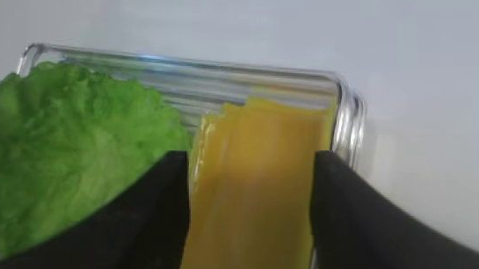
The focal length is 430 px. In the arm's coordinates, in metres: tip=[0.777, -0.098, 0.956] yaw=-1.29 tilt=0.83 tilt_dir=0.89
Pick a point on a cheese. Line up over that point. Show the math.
Cheese: pixel (253, 205)
Going straight down, the gripper lands at: (366, 196)
Offset right in the image ≈ -0.040 m
Offset up in the image ≈ -0.004 m
Image right, in the arm's axes = (cos(yaw), sin(yaw)) = (cos(-1.29), sin(-1.29)) = (0.277, -0.961)
Image up, in the arm's axes = (-sin(yaw), cos(yaw)) = (0.961, 0.277)
Move = offset right × image right + offset up × image up = -0.040 × (0.277, -0.961) + (-0.004) × (0.961, 0.277) = (-0.015, 0.037) m
Goal = tip + move = (0.777, -0.098) + (-0.015, 0.037) = (0.762, -0.061) m
Distance to move = √((-0.015)² + 0.037²) = 0.040 m
Lined up already (within 0.02 m)? 0.040 ≥ 0.02, so no
